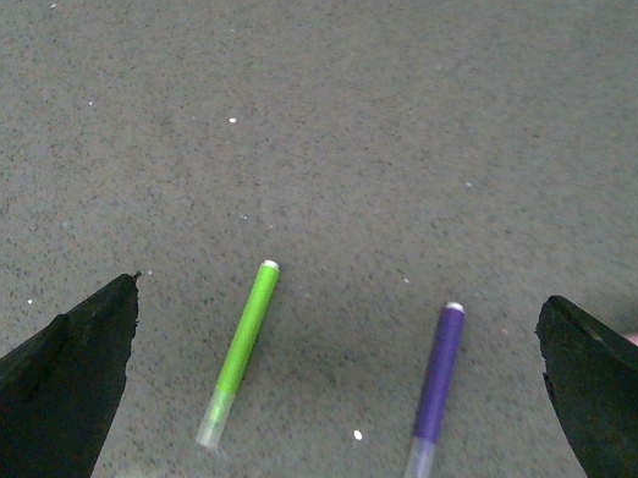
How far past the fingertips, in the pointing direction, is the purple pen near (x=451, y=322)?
18.0 centimeters
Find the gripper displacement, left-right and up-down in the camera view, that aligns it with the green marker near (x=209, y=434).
6.3 centimeters left; 23.0 centimeters down
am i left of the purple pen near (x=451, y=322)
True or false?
True
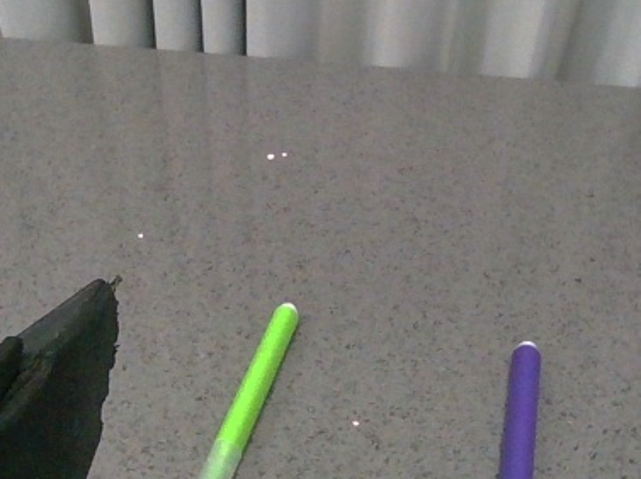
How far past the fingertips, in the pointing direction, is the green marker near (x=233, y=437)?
14.4 centimeters
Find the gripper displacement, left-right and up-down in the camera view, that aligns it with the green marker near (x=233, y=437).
5.6 centimeters left; 21.5 centimeters down
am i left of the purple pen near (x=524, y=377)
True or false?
True
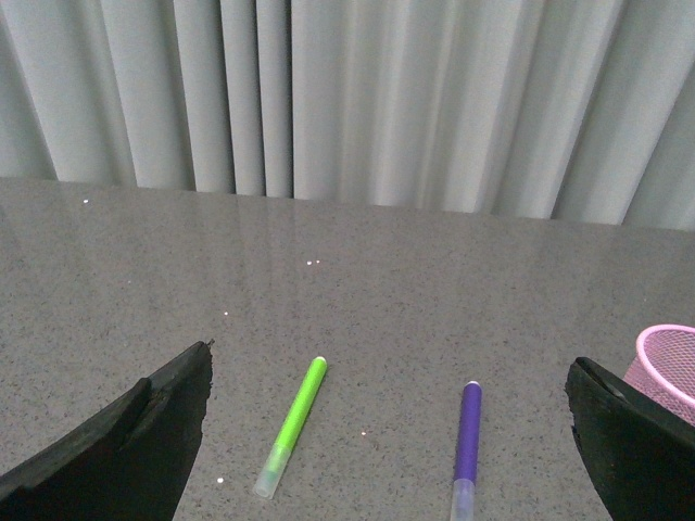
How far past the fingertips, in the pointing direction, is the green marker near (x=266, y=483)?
11.5 centimeters
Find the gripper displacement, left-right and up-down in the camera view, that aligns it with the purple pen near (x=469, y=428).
9.1 centimeters right; 21.8 centimeters down
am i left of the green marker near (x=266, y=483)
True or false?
False
